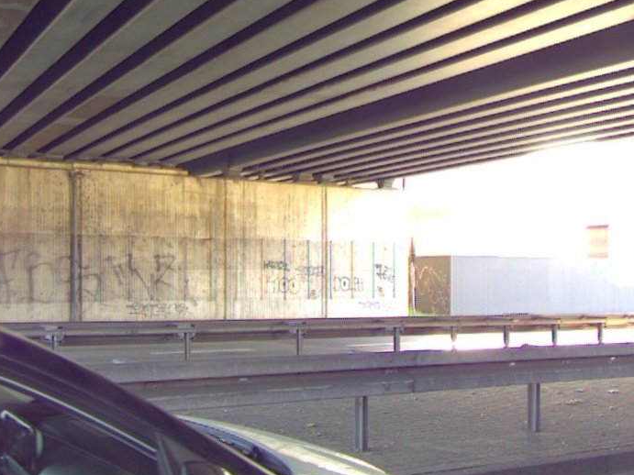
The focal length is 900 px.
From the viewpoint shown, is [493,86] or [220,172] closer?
[493,86]

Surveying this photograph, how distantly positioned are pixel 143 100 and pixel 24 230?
8199 mm

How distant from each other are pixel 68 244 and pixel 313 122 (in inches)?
319

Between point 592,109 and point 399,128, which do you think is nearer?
point 592,109

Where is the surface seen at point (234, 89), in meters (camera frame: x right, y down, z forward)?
(-1.89, -3.14, 20.05)

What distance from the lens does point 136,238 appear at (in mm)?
28064

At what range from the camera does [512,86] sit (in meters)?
19.5

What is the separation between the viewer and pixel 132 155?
1131 inches

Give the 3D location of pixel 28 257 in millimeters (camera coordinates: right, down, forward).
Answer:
(-8523, 541, 25808)

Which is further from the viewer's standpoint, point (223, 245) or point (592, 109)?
point (223, 245)

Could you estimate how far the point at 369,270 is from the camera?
34.2 m

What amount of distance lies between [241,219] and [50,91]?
12.9 m

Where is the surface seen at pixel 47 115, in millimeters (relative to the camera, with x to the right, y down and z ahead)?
(-6593, -2861, 21463)

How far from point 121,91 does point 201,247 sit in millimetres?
9537

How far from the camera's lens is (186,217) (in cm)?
2924

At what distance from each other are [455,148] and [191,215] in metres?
8.55

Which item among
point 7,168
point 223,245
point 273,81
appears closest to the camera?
point 273,81

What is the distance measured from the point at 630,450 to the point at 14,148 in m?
22.3

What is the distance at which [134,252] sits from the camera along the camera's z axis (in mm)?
28045

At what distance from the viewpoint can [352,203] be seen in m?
33.7

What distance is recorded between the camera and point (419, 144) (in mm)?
28459

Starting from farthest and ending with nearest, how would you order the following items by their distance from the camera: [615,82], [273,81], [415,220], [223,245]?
[415,220], [223,245], [615,82], [273,81]

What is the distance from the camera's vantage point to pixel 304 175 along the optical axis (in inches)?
1284
